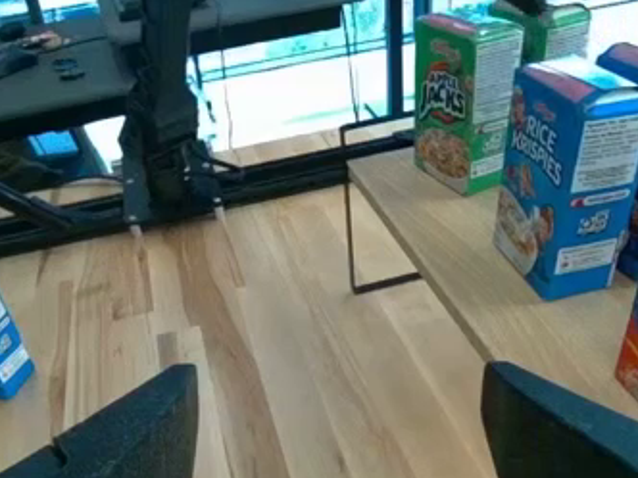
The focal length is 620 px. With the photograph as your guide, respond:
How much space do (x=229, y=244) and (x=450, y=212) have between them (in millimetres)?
336

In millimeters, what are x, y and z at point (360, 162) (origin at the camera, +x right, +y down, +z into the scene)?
(36, -68, 565)

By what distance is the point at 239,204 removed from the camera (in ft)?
2.70

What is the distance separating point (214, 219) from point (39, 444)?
366mm

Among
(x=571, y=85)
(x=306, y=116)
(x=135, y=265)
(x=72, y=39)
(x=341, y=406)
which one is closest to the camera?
(x=571, y=85)

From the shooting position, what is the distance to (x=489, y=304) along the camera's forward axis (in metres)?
0.39

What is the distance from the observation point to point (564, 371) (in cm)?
33.4

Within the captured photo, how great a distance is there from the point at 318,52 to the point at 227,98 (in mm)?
601

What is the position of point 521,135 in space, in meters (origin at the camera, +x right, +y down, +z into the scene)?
(0.119, -0.061, 0.380)

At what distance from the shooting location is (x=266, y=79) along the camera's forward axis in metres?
3.52

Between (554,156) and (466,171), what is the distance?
0.448ft

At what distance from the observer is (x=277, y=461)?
0.47 meters

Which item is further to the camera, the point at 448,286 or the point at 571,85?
the point at 448,286

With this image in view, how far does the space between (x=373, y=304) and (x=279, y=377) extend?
0.430ft

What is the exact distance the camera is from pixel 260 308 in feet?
2.10

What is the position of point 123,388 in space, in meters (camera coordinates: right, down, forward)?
(-0.178, 0.137, 0.553)

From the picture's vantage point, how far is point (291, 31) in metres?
1.15

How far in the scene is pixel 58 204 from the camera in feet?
2.82

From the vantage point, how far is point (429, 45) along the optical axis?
0.48 metres

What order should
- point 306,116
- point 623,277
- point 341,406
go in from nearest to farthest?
point 623,277, point 341,406, point 306,116

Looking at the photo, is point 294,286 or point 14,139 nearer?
point 294,286

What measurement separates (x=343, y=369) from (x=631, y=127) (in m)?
0.32
